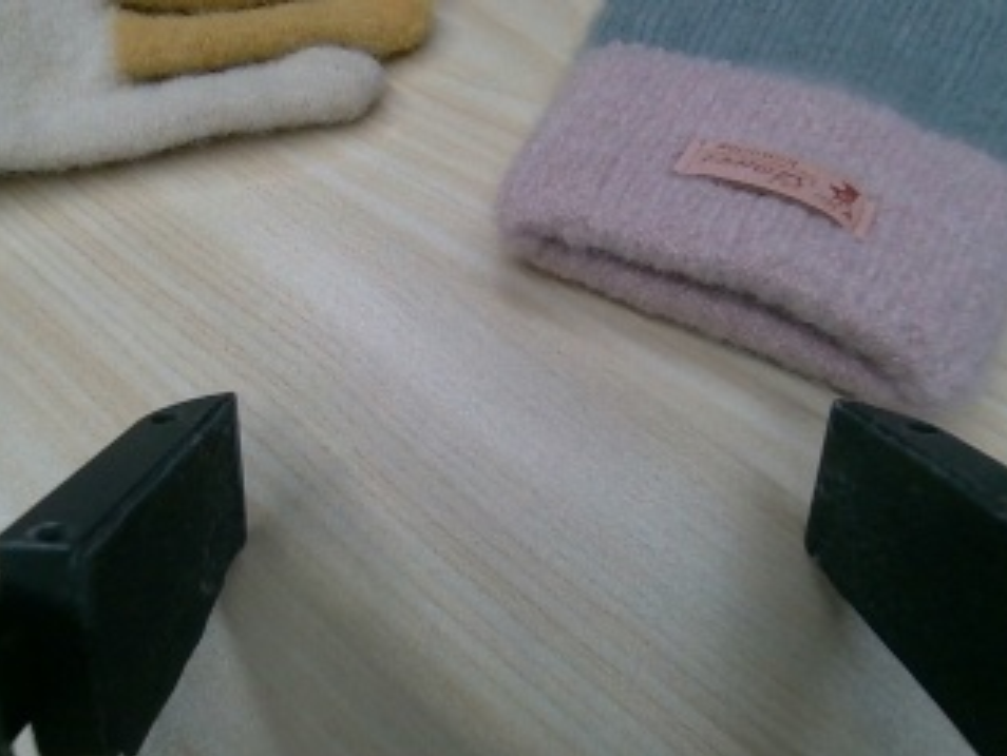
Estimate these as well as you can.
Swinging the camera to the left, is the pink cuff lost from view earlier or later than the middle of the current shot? earlier
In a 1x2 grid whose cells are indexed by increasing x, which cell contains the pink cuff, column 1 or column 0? column 1
